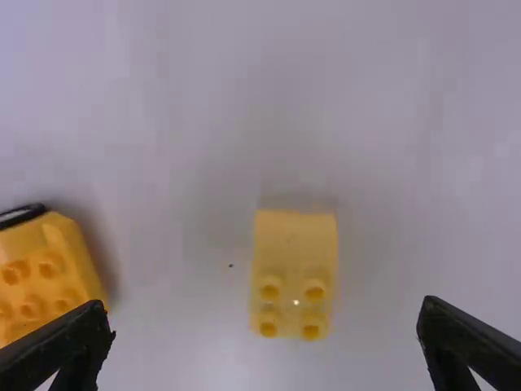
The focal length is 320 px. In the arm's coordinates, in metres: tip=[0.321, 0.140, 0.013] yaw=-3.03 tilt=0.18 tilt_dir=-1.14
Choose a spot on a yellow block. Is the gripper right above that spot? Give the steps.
Yellow block: pixel (295, 257)
Spot straight below the gripper: (267, 274)
Offset right in the image ≈ 0.011 m
Offset up in the image ≈ 0.005 m
Image right, in the arm's axes = (cos(yaw), sin(yaw)) = (cos(-3.03), sin(-3.03)) = (-0.994, -0.111)
Image up, in the arm's axes = (-sin(yaw), cos(yaw)) = (0.111, -0.994)
Move = offset right × image right + offset up × image up = 0.011 × (-0.994, -0.111) + 0.005 × (0.111, -0.994) = (-0.010, -0.006) m
New position = tip + move = (0.321, 0.140) + (-0.010, -0.006) = (0.311, 0.134) m
Distance to move = √((-0.010)² + (-0.006)²) = 0.012 m
Lined up (within 0.02 m)? 0.012 < 0.02, so yes
